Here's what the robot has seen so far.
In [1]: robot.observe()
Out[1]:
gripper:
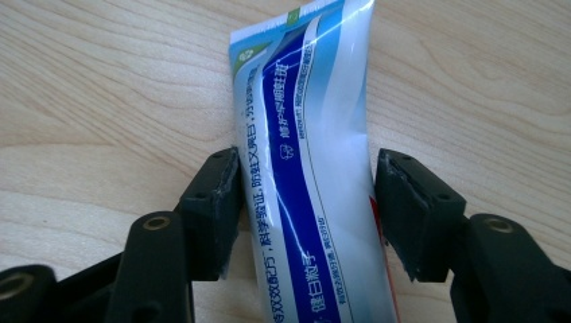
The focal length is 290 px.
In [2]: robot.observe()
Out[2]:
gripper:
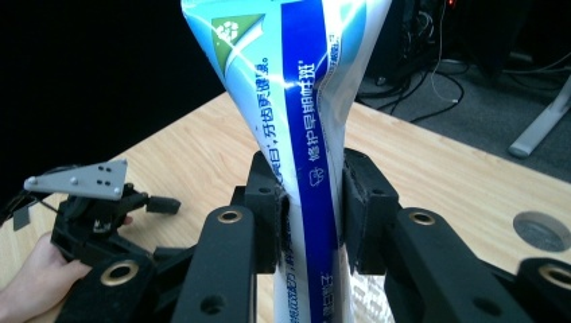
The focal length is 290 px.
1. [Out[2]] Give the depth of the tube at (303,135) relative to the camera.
Approximately 7.7 centimetres.
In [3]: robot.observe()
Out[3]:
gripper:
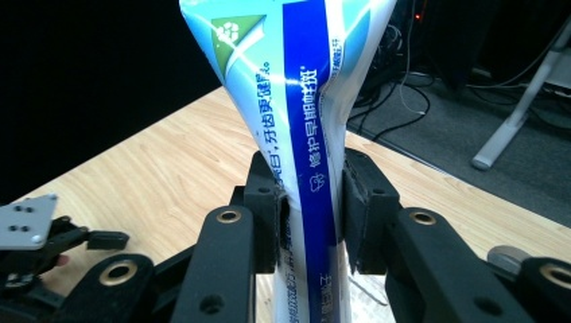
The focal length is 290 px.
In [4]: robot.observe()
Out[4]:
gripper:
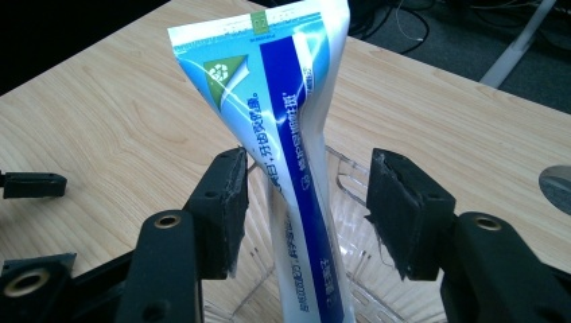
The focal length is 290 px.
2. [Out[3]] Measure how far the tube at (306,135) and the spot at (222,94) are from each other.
Approximately 53.7 centimetres.
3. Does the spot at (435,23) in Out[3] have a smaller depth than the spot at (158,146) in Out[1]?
No.
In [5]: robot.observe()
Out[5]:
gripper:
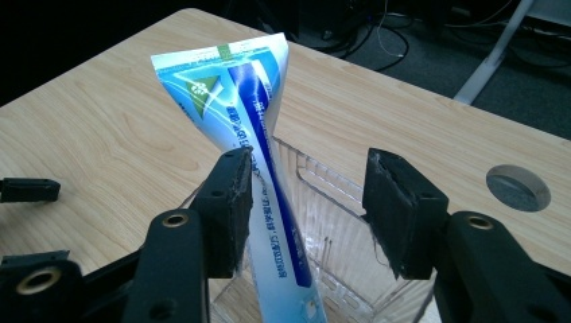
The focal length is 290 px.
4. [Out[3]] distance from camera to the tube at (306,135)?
Approximately 7.7 centimetres.
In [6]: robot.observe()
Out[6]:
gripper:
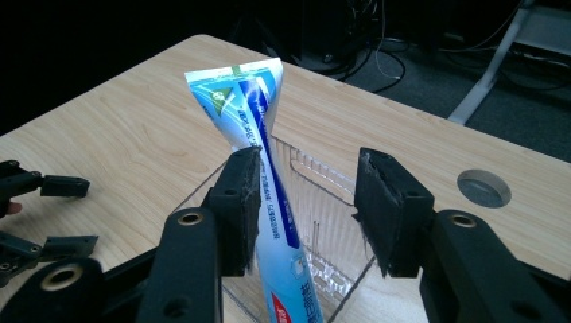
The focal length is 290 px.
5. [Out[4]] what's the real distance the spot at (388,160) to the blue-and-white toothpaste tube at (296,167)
Approximately 3.2 centimetres.
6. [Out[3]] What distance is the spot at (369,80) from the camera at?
Approximately 153.7 centimetres.
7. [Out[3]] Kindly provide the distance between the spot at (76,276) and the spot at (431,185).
Approximately 43.9 centimetres.
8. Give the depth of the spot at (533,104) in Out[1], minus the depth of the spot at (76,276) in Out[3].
-19.8 centimetres.
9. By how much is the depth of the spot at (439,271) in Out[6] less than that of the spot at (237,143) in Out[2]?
41.8 centimetres.
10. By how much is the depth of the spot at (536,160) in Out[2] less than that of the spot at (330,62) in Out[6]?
48.7 centimetres.
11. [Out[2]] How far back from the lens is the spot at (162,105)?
Approximately 83.4 centimetres.
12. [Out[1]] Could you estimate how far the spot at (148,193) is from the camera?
Approximately 10.7 centimetres.
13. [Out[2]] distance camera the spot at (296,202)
Approximately 8.2 centimetres.
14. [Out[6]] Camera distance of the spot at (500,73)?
Approximately 146.4 centimetres.
